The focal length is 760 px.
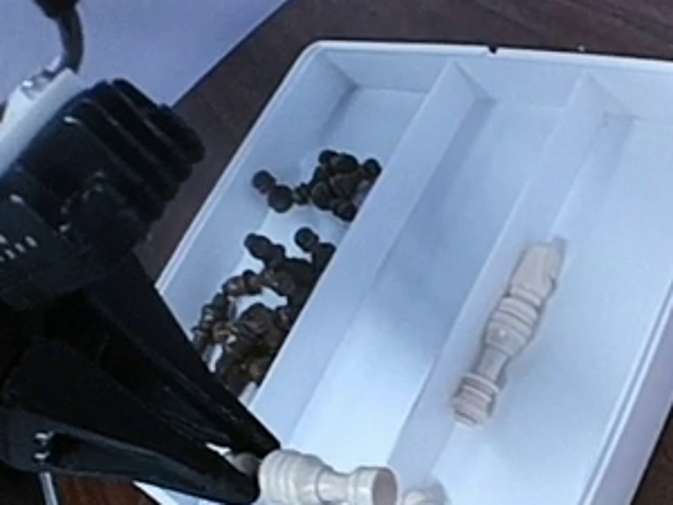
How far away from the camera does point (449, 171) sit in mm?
389

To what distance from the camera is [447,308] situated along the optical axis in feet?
1.136

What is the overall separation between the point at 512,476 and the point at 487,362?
0.049 metres

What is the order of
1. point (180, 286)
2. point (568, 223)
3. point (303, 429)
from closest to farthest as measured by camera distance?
point (568, 223) → point (303, 429) → point (180, 286)

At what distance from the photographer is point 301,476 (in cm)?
20.0

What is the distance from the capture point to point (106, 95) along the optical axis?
13.2cm

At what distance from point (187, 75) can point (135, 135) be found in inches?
21.34

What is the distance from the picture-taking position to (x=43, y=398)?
0.578 feet

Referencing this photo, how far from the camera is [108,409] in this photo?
0.608ft

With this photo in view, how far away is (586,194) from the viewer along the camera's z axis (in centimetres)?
33.5

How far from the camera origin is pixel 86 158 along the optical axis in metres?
0.124

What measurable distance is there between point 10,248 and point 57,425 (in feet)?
0.207

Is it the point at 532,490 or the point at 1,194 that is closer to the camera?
the point at 1,194

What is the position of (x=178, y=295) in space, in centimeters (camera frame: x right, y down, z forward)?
(-8.9, 2.3, 42.2)

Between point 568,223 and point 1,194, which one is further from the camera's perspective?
point 568,223

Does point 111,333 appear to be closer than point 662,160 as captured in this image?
Yes

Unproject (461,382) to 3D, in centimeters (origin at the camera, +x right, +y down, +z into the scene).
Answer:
(5.1, 5.4, 30.9)

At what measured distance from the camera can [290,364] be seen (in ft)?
1.157

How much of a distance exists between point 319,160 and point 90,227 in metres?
0.321

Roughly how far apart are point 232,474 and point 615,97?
0.811 ft

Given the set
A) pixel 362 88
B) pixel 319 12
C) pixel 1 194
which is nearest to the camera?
pixel 1 194

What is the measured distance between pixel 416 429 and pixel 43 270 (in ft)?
0.637

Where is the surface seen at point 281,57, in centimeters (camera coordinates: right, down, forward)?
(-4.3, -14.3, 55.4)
